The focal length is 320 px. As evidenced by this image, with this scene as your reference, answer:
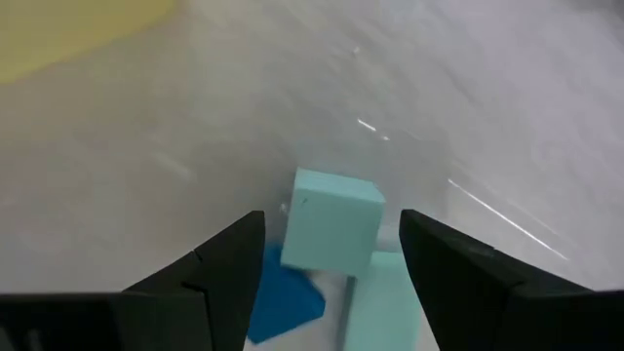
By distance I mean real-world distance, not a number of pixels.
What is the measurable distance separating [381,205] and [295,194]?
30mm

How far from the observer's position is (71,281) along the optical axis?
0.146 metres

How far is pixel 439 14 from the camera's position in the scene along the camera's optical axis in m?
0.126

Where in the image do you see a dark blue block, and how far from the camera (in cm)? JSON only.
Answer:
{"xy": [284, 298], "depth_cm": 12.3}

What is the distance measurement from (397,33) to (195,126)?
91 millimetres

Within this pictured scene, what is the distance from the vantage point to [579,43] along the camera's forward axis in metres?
0.128

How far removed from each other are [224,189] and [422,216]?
0.083 m

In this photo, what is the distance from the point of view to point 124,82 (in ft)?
0.429

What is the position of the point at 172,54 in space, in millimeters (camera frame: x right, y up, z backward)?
(-56, 49, -129)

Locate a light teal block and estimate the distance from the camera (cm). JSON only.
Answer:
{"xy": [331, 229], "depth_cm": 11.1}

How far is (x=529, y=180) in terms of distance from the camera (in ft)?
0.453

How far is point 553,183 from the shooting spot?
13.8cm

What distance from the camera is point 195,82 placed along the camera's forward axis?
13.1 cm

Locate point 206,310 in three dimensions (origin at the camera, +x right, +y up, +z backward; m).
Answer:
(-0.019, -0.024, -0.056)

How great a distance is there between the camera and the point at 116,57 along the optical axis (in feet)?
0.423

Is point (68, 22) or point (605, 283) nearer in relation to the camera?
point (68, 22)

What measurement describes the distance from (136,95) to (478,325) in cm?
14.3
